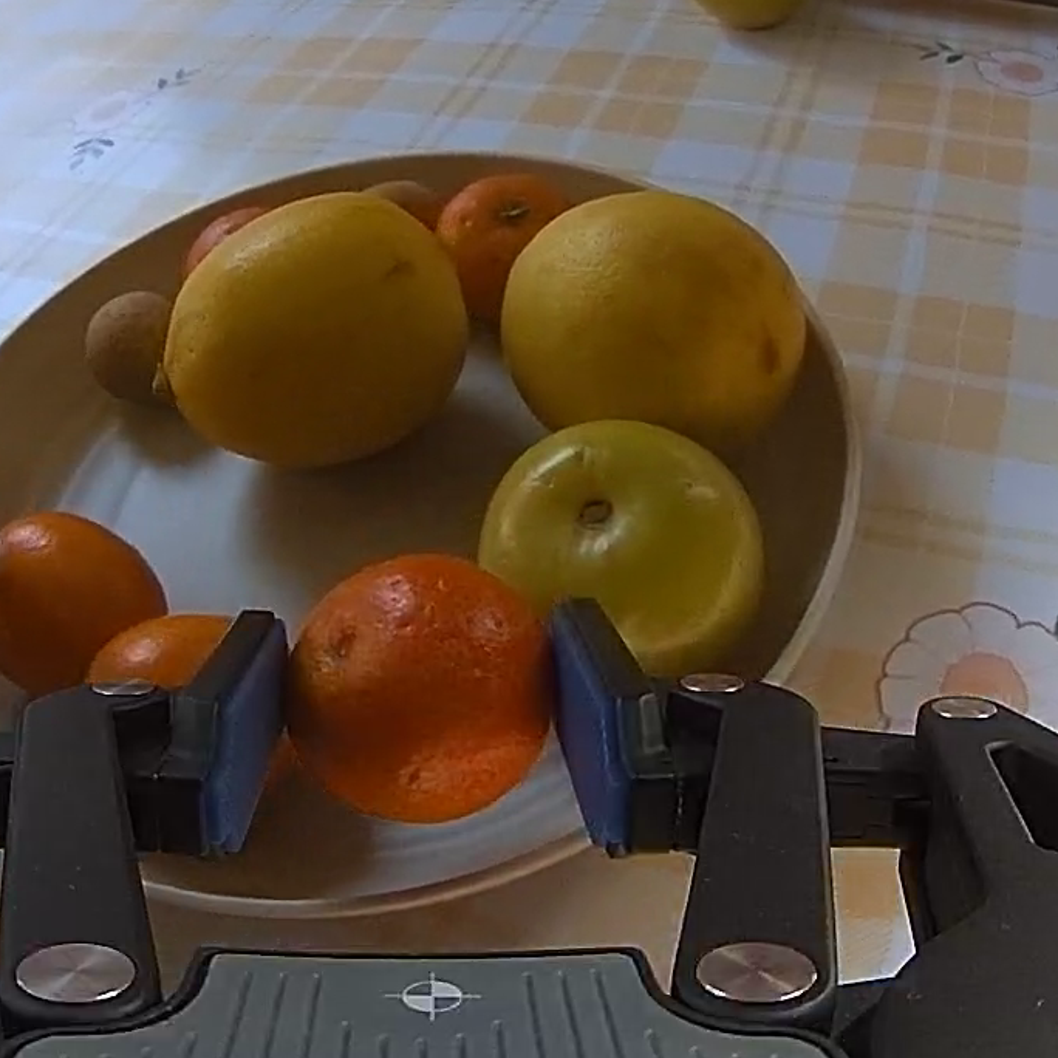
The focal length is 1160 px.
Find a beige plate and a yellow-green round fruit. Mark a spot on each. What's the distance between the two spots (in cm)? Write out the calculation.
Beige plate: pixel (28, 438), depth ~ 26.6 cm
Yellow-green round fruit: pixel (622, 514), depth ~ 17.8 cm
Offset in the image plane ~ 12.5 cm
Depth offset = 26.6 - 17.8 = 8.8 cm
Total distance = sqrt(offset in the image plane**2 + depth offset**2) = sqrt(12.5**2 + 8.8**2) = 15.3 cm
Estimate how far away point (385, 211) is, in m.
0.23
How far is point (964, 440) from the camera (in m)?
0.23
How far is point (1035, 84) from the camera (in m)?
0.32
